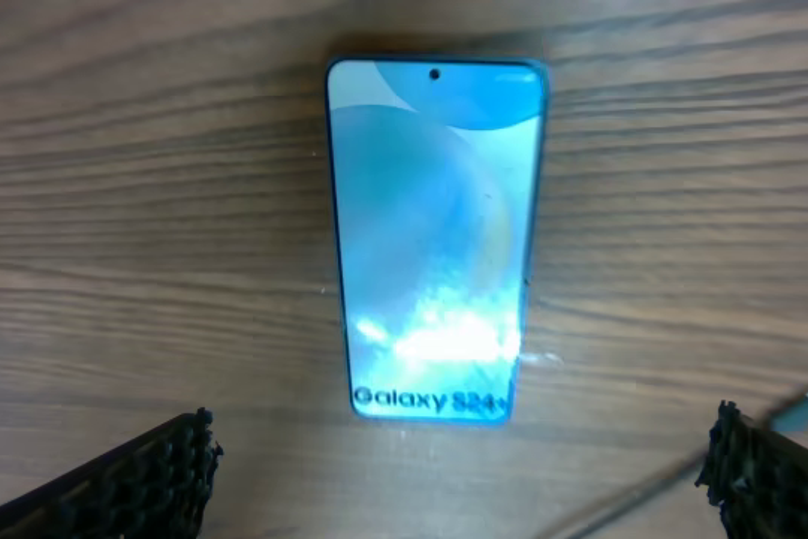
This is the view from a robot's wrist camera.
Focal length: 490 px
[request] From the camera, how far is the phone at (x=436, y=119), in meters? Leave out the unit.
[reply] 0.165
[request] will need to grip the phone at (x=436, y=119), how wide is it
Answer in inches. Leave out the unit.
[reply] 2.9
